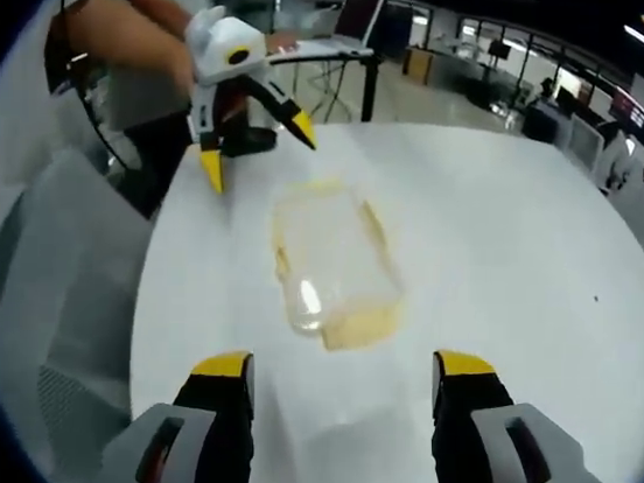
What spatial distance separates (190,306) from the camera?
0.689 ft

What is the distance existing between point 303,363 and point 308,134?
0.24 m

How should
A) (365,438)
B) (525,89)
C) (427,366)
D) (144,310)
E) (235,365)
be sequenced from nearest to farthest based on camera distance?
(235,365)
(365,438)
(427,366)
(144,310)
(525,89)

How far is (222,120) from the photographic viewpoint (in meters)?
0.25

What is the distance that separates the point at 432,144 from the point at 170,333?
0.52m

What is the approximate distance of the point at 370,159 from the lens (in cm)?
37.6

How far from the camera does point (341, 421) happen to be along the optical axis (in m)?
0.15

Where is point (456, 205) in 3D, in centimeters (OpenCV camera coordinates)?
(18.8, -5.0, 30.7)

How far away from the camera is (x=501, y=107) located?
3091 millimetres

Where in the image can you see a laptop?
[355,13]

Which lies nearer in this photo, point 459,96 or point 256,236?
point 256,236

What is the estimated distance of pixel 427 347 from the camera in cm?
18.6

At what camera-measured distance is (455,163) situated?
0.39 metres

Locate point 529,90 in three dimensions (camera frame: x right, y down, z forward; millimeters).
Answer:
(3786, -2836, 2686)

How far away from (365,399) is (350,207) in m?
0.21

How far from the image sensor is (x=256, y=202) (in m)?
0.30

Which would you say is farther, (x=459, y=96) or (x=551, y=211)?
(x=459, y=96)

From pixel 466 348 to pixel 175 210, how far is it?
1.238 ft

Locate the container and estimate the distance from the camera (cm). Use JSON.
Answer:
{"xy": [333, 259], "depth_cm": 24.8}
